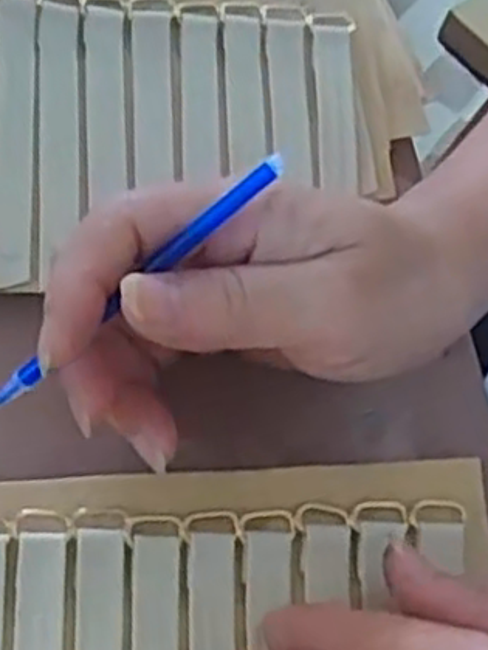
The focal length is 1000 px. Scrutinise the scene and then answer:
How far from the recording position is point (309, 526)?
295 millimetres

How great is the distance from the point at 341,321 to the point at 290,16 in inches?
5.89

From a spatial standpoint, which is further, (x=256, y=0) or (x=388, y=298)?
(x=256, y=0)

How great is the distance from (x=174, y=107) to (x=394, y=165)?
0.080m

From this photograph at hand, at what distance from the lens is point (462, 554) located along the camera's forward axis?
29.9 centimetres

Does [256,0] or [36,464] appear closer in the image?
[36,464]

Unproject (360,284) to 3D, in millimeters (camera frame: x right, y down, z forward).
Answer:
(29, -10, 257)

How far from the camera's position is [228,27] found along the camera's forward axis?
13.84 inches

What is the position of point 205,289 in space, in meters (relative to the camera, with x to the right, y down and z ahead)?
(-0.010, -0.009, 0.248)

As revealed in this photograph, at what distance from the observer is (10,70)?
32.6 cm

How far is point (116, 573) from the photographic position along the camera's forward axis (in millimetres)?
281

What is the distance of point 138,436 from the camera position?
0.912ft

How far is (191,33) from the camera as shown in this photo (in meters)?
0.348

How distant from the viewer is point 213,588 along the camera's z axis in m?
0.286

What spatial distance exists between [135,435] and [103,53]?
141 millimetres

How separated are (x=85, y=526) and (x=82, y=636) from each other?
2.9cm

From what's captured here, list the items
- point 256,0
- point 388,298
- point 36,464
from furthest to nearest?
point 256,0, point 36,464, point 388,298

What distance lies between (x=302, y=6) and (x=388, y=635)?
0.220m

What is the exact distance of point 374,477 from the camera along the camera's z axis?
303 millimetres

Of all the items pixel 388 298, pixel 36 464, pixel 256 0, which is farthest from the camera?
pixel 256 0

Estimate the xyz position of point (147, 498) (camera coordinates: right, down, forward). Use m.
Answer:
(-0.028, 0.050, 0.290)

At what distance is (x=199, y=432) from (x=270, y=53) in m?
0.139
